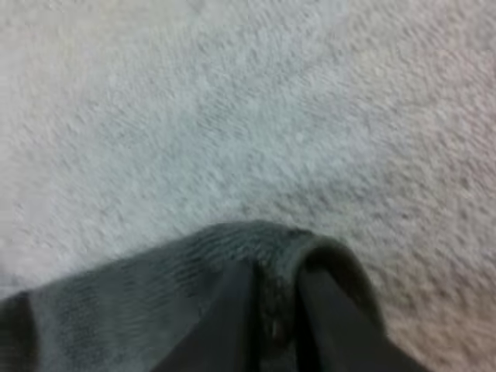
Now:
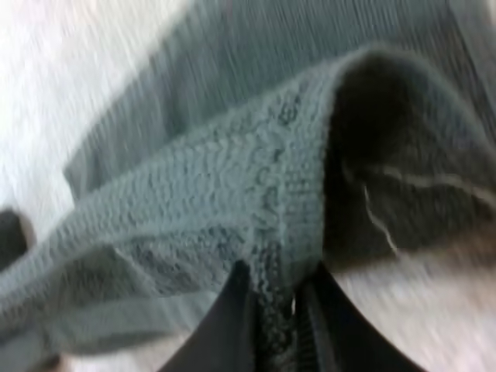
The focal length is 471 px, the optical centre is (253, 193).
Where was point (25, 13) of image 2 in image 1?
out of view
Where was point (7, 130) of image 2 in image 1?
out of view
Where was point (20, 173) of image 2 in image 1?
out of view
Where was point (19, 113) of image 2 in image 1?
out of view
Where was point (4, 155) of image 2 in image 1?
out of view
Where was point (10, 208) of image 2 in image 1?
out of view
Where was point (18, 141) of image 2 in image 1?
out of view
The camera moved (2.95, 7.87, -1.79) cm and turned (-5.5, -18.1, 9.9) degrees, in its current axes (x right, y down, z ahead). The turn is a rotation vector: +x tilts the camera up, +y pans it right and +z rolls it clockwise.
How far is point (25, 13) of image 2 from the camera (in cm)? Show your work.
Same point in image 1: out of view, so can't triangulate
Depth ≈ 35.2 cm
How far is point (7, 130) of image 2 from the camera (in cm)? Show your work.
Same point in image 1: out of view, so can't triangulate
Depth ≈ 41.4 cm
